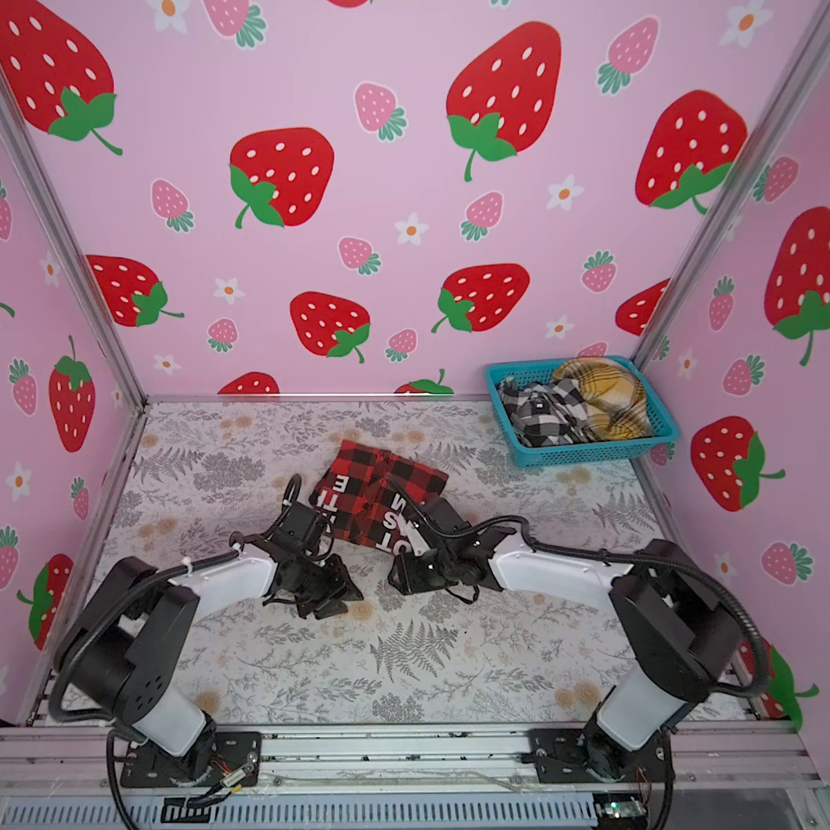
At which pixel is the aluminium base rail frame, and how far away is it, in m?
(736, 776), 0.743 m
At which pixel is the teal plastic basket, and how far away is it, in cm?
(664, 431), 106.3 cm
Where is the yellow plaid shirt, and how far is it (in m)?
(613, 402), 1.084 m
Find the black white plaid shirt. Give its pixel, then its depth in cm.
(552, 413), 107.2 cm
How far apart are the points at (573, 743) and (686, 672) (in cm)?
38.9
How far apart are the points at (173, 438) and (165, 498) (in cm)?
17.0
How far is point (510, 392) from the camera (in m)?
1.147
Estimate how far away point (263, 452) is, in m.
1.132
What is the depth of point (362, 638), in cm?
86.8
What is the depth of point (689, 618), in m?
0.484
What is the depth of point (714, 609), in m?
0.488
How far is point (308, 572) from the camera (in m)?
0.780
